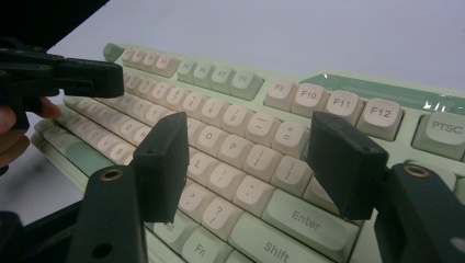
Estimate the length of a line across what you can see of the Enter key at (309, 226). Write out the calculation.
True span ≈ 1.6 cm
Opposite edges: (302, 241), (319, 208)
Span in pixels = √((319 − 302)² + (241 − 208)²) = 37 px
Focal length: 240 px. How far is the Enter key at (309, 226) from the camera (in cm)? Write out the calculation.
Distance from the camera = focal length × true span / span in pixels = 240 × 1.6 / 37 = 10.4 cm
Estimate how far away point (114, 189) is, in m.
0.064
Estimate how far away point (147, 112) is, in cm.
18.6
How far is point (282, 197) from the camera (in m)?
0.119
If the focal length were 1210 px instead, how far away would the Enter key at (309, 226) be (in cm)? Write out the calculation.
Distance from the camera = focal length × true span / span in pixels = 1210 × 1.6 / 37 = 52.3 cm
